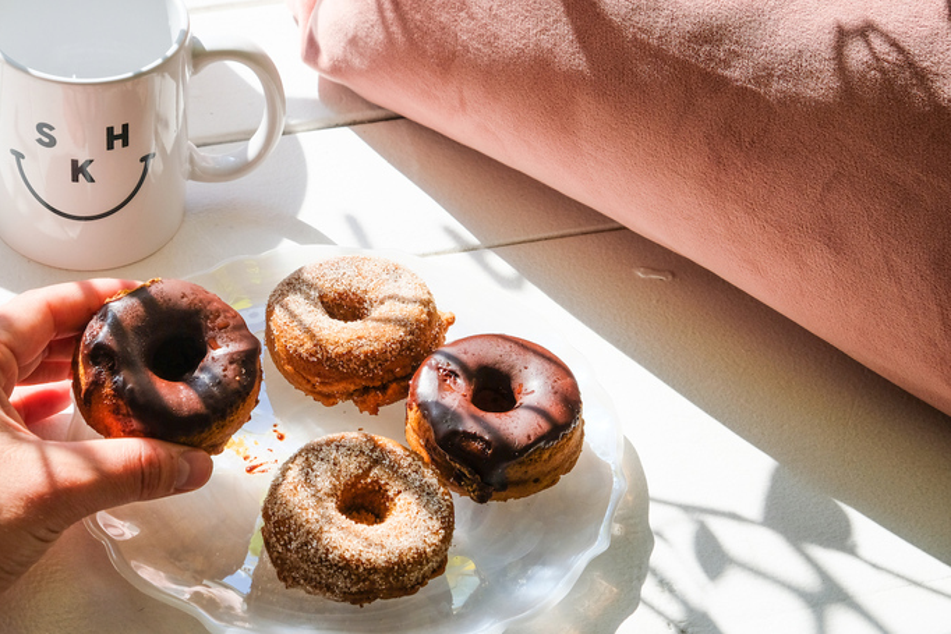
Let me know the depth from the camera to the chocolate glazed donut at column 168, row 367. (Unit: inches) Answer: I'd estimate 23.2 in.
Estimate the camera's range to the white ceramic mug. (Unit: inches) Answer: 23.0 in.
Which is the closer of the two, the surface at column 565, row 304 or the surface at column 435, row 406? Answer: Looks like the surface at column 435, row 406.
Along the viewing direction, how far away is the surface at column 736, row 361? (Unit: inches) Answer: The surface at column 736, row 361 sits about 25.8 in away.
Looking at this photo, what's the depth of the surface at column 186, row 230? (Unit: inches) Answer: Close to 26.7 in.
